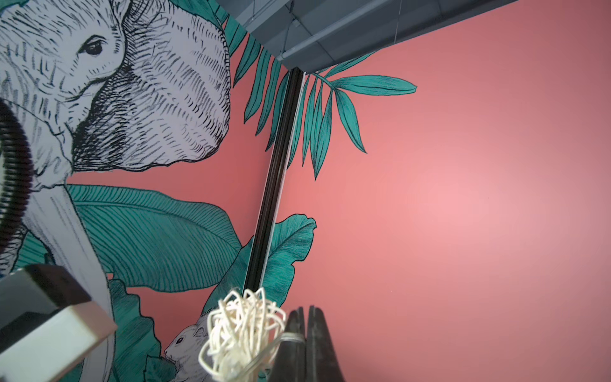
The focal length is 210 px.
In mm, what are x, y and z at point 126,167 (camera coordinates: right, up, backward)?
(-320, 49, -387)

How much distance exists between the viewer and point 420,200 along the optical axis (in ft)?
1.21

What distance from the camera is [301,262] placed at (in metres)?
0.52

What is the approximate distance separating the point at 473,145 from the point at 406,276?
0.22 metres

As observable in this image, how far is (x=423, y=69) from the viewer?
41.3 centimetres

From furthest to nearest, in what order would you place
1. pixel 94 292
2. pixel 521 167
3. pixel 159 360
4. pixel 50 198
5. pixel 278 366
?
1. pixel 159 360
2. pixel 94 292
3. pixel 50 198
4. pixel 521 167
5. pixel 278 366

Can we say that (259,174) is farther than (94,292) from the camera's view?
Yes

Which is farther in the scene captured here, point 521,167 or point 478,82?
point 478,82

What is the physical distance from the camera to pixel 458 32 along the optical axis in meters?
0.38

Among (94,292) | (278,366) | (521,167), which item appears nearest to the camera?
(278,366)

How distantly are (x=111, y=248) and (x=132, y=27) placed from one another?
367 millimetres

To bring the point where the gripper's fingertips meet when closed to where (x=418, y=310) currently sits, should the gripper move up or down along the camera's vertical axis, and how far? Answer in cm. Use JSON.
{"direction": "down", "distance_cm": 11.7}

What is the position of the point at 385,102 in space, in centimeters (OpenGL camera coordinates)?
(17.5, 18.5, -45.2)

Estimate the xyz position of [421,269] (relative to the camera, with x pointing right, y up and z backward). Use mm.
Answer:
(192, -109, -344)

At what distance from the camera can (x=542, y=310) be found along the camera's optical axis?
0.828 ft

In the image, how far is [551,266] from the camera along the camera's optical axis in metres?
0.26

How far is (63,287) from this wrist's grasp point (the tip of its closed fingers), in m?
0.12

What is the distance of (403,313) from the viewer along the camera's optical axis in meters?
0.35

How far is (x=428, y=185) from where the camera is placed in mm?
364

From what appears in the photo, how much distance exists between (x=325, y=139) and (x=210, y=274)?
420 mm

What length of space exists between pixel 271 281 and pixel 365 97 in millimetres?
484

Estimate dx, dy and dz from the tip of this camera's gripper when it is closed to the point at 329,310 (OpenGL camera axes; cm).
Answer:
(5.5, -16.8, -34.5)

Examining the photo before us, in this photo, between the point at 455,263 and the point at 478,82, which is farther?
the point at 478,82

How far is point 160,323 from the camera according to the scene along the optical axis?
45.3 cm

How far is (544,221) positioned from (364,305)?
10.95 inches

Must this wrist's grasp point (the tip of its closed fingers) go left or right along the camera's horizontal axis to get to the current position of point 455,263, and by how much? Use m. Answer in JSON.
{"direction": "right", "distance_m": 0.227}

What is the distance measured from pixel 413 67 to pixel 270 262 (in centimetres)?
53.5
